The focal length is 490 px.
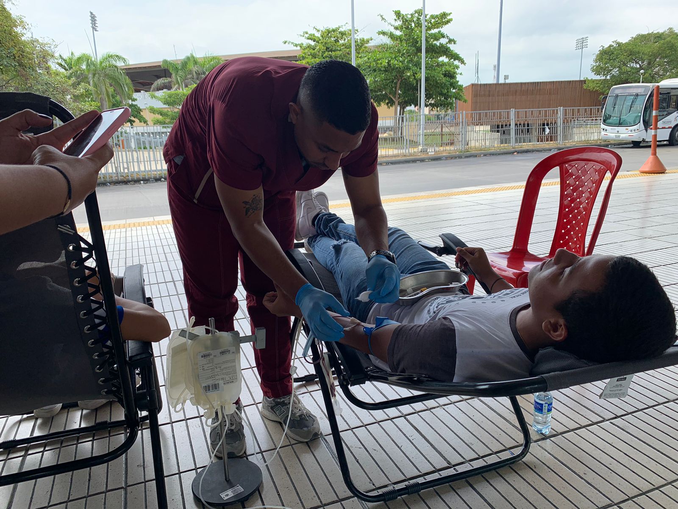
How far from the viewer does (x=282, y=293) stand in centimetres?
162

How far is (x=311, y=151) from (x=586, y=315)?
859mm

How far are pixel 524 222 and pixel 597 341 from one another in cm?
164

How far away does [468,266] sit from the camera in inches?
81.5

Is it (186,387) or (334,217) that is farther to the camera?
(334,217)

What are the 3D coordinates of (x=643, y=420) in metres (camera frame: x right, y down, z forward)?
(1.17, 0.64, 1.87)

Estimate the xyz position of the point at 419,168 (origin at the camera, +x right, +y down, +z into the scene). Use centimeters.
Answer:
(203, -217, 1234)

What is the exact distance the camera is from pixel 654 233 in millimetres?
4480

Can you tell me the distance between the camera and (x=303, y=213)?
8.70 ft

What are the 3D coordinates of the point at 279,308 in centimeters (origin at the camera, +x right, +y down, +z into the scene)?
(-20, 18, 166)

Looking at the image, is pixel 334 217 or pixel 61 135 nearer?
pixel 61 135

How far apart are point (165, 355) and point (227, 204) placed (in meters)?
1.45

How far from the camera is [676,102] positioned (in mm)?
14297

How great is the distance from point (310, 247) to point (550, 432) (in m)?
1.39

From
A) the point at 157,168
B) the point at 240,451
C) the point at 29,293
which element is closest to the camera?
the point at 29,293

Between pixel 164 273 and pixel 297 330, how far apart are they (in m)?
2.44

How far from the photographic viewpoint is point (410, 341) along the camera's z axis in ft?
4.58

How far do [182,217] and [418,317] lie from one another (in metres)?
0.91

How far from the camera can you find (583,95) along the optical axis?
2089cm

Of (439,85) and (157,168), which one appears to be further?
(439,85)

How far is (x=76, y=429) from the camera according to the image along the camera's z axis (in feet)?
4.70

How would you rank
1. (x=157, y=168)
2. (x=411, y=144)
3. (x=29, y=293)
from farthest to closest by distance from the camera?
(x=411, y=144) > (x=157, y=168) > (x=29, y=293)

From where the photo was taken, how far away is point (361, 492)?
1.50m
